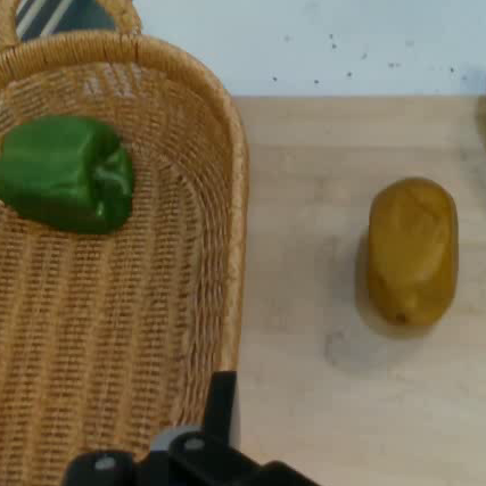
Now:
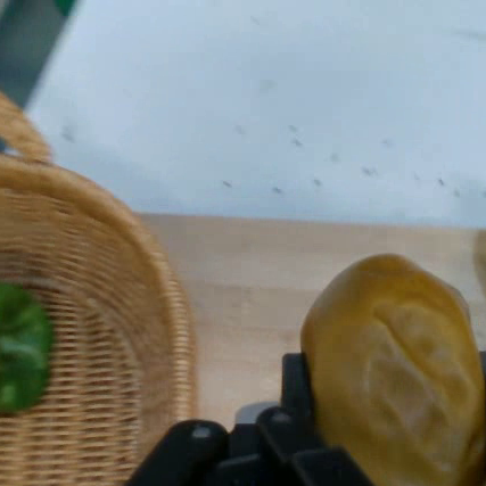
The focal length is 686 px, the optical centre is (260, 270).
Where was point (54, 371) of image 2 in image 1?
[133, 207]
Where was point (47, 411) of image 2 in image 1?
[127, 235]
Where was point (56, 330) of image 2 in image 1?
[136, 178]
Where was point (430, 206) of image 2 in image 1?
[443, 87]
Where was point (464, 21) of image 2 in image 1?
out of view
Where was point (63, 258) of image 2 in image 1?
[142, 124]
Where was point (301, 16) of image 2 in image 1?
out of view
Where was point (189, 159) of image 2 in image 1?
[245, 61]
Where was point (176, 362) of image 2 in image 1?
[231, 159]
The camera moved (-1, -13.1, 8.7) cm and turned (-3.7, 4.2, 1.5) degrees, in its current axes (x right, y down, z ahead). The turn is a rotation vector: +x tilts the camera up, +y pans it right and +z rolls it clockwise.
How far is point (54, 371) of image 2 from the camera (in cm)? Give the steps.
Match in image 1: (133, 207)
Lens distortion: small
Without the rotation = (133, 207) rotated by (3.7, -4.2, -1.5) degrees = (77, 165)
Shift in y = 165 - 371 = -206 px
Pixels from centre = 165 - 270 = -105 px
Depth = (focal length * move down - pixels from centre * move ahead) / shift = (686 * (-13.1) - (-105) * 8.7) / (-206) = (-8986.6 - (-913.5)) / (-206) = -8073.1 / (-206) = 39.2 cm
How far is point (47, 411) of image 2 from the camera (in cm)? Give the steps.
Match in image 1: (127, 235)
Lens distortion: small
Without the rotation = (127, 235) rotated by (3.7, -4.2, -1.5) degrees = (72, 194)
Shift in y = 194 - 411 = -217 px
Pixels from centre = 194 - 270 = -76 px
Depth = (focal length * move down - pixels from centre * move ahead) / shift = (686 * (-13.1) - (-76) * 8.7) / (-217) = (-8986.6 - (-661.2)) / (-217) = -8325.4 / (-217) = 38.4 cm
